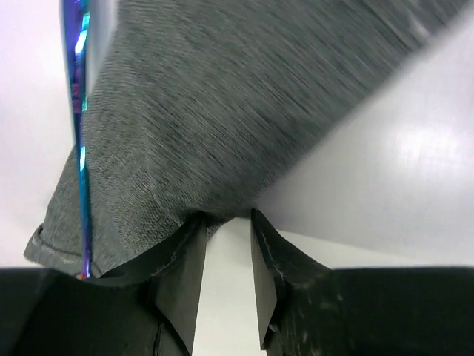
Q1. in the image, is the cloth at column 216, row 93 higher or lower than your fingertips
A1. Higher

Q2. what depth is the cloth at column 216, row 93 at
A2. Approx. 11 cm

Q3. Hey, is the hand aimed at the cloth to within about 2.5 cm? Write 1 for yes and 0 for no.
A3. 0

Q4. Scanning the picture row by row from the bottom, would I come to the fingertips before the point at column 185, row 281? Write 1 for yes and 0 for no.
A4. 0

